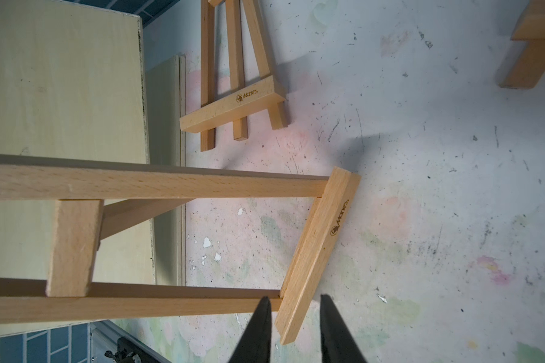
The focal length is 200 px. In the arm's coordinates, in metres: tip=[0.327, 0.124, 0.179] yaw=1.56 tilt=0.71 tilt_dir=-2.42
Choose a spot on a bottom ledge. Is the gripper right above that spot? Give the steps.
Bottom ledge: pixel (321, 239)
Spot straight below the gripper: (363, 240)
Error right in the image ≈ -0.030 m
Error up in the image ≈ 0.008 m
Image right, in the arm's axes = (cos(yaw), sin(yaw)) = (cos(1.56), sin(1.56)) = (0.011, 1.000)
Image up, in the arm's axes = (-sin(yaw), cos(yaw)) = (-1.000, 0.011)
Move = error right * image right + error up * image up = -0.030 * (0.011, 1.000) + 0.008 * (-1.000, 0.011) = (-0.008, -0.030) m
Goal = tip + move = (0.327, 0.124) + (-0.008, -0.030) = (0.319, 0.094) m
Distance to move = sqrt((-0.008)^2 + (-0.030)^2) = 0.031 m
Lined up (within 0.02 m)? 0.031 >= 0.02, so no
